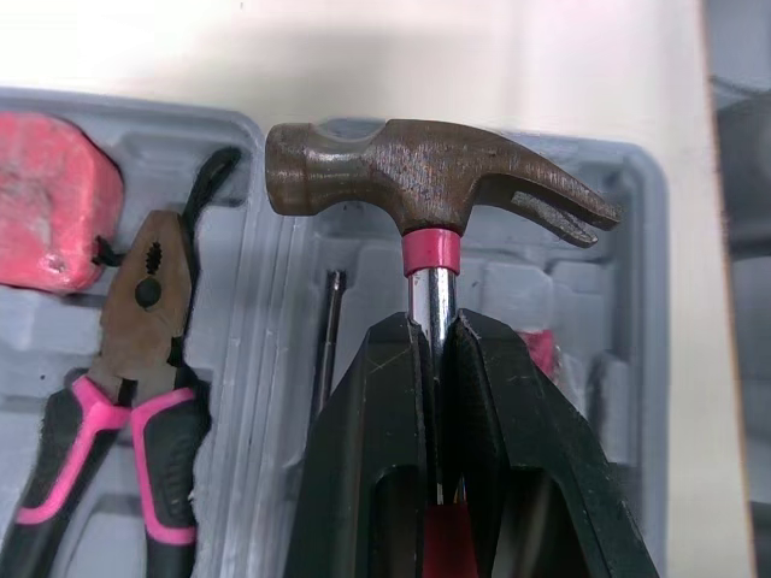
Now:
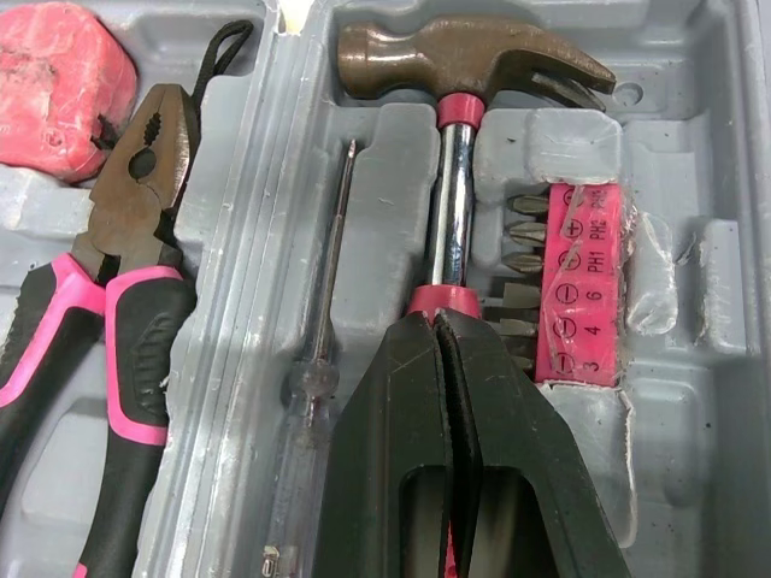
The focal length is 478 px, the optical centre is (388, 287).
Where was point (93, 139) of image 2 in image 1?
[93, 259]
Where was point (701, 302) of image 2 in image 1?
[600, 428]
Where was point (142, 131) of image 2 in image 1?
[144, 260]
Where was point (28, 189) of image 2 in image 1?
[35, 312]
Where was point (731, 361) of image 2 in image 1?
[616, 466]
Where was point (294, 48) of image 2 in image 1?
hidden
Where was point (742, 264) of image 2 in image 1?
[629, 398]
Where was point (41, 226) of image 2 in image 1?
[52, 346]
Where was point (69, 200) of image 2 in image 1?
[75, 319]
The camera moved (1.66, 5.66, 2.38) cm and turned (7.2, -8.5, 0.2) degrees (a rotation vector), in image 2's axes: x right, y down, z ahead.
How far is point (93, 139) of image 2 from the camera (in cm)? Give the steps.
Match in image 1: (93, 259)
Lens distortion: small
Corrected for the turn = (93, 259) rotated by (-7.2, 8.5, -0.2) degrees = (183, 320)
Disparity in y = 320 - 139 = 181 px
Pixels from centre = 320 - 287 = 33 px
Depth = (focal length * move down - pixels from centre * move ahead) / disparity = (478 * 5.66 - 33 * 2.38) / 181 = (2705.48 - 78.54) / 181 = 2626.94 / 181 = 14.5 cm
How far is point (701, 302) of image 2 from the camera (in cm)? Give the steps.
Match in image 1: (600, 428)
Lens distortion: small
Corrected for the turn = (600, 428) rotated by (-7.2, 8.5, -0.2) degrees = (706, 511)
Disparity in y = 511 - 302 = 209 px
Pixels from centre = 511 - 287 = 224 px
Depth = (focal length * move down - pixels from centre * move ahead) / disparity = (478 * 5.66 - 224 * 2.38) / 209 = (2705.48 - 533.12) / 209 = 2172.36 / 209 = 10.4 cm
